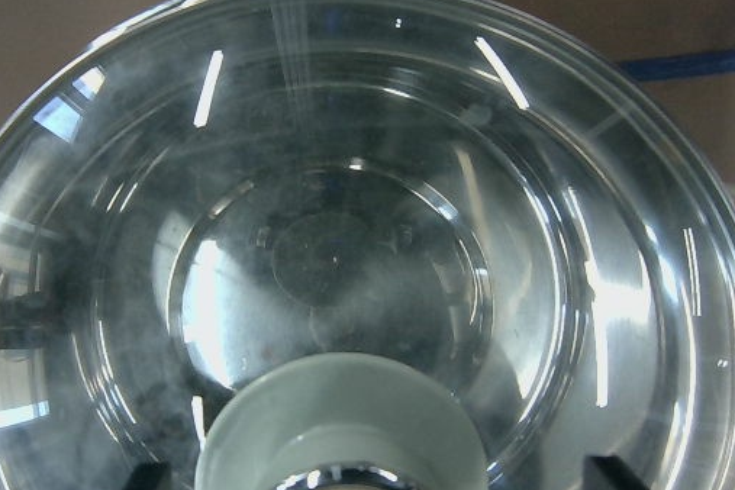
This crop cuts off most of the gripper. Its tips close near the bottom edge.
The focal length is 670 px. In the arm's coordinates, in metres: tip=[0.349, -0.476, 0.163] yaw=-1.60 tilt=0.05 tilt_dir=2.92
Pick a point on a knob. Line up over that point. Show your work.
Knob: at (341, 450)
Spot straight below the gripper: (373, 471)
Offset right in the image ≈ -0.008 m
Offset up in the image ≈ 0.019 m
Image right, in the arm's axes = (cos(yaw), sin(yaw)) = (cos(-1.60), sin(-1.60)) = (-0.029, -1.000)
Image up, in the arm's axes = (-sin(yaw), cos(yaw)) = (1.000, -0.029)
Move = offset right · image right + offset up · image up = -0.008 · (-0.029, -1.000) + 0.019 · (1.000, -0.029) = (0.019, 0.007) m
Target = tip + move = (0.349, -0.476) + (0.019, 0.007) = (0.368, -0.469) m
Length of the move = √(0.019² + 0.007²) = 0.02025 m
Lined up already (within 0.02 m)? 0.02025 ≥ 0.02, so no
